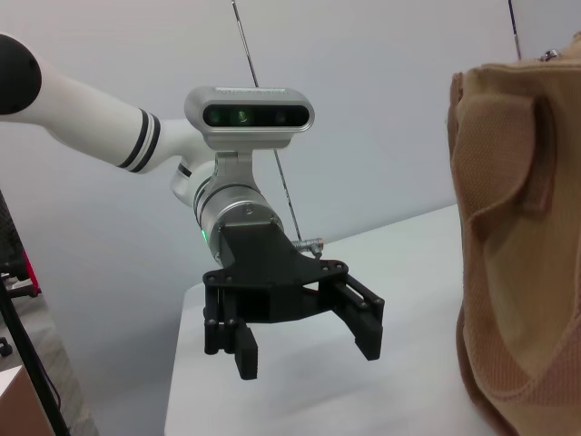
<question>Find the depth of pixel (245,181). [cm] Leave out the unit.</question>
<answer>48.3</answer>
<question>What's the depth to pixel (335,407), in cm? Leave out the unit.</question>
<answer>42.4</answer>
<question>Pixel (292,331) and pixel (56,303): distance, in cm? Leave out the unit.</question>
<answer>43.7</answer>
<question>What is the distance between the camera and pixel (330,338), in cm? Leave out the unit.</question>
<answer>53.8</answer>
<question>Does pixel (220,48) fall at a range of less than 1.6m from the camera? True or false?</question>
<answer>True.</answer>
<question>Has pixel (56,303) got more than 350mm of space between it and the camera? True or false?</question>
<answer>True.</answer>
